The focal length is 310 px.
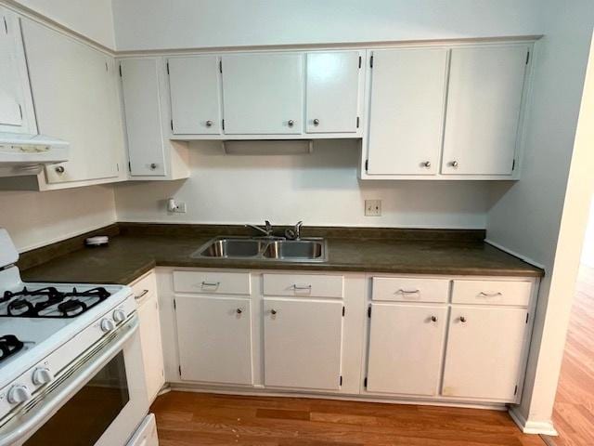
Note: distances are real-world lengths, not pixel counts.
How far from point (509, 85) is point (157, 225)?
247 centimetres

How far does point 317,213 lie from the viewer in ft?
7.36

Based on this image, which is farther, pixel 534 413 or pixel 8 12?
pixel 534 413

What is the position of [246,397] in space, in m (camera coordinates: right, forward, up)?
(-0.33, 1.97, -1.12)

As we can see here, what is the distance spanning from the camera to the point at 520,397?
1759mm

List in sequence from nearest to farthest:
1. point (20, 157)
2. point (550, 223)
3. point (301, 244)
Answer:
1. point (20, 157)
2. point (550, 223)
3. point (301, 244)

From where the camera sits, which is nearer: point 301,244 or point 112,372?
point 112,372

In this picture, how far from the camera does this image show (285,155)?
86.0 inches

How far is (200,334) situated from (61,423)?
0.90 metres

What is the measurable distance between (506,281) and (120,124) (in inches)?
96.4

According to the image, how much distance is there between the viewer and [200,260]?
1.75 meters

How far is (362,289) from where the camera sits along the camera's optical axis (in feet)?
5.69

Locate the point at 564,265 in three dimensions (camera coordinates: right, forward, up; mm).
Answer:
(1332, 1523, -210)

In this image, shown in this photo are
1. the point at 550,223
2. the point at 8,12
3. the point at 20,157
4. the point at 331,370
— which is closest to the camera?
the point at 20,157

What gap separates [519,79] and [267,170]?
62.7 inches

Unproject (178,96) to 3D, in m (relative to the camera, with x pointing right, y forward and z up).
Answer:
(-0.73, 1.89, 0.78)

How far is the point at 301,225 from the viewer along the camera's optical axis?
222cm

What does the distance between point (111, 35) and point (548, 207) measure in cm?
262

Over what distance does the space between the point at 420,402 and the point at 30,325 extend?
204cm

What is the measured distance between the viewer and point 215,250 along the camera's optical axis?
7.16 ft

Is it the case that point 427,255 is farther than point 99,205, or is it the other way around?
point 99,205

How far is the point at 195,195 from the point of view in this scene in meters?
2.30

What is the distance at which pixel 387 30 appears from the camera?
1712mm
